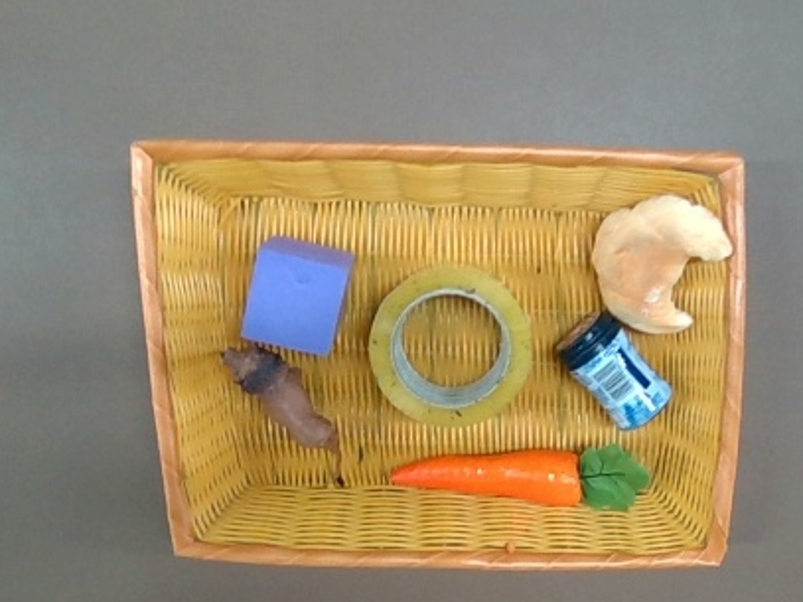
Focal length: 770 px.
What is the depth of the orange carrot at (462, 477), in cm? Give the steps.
Physical size: about 14.1 cm
Edge pixels: (391, 477), (581, 477)
Size in pixels = 581 - 391 = 190 px
Depth = focal length * physical size / size in pixels = 770 * 14.1 / 190 = 57.1 cm
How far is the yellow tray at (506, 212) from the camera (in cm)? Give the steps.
Physical size: about 39.5 cm
Edge pixels: (148, 350), (742, 362)
Size in pixels = sqrt((742 - 148)^2 + (362 - 350)^2) = 594 px
Depth = focal length * physical size / size in pixels = 770 * 39.5 / 594 = 51.2 cm
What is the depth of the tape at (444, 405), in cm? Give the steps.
Physical size: about 10.9 cm
Edge pixels: (369, 346), (529, 346)
Size in pixels = 529 - 369 = 160 px
Depth = focal length * physical size / size in pixels = 770 * 10.9 / 160 = 52.5 cm
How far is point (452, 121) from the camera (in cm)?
54.3
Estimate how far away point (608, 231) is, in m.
0.519
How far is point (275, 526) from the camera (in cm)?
55.3
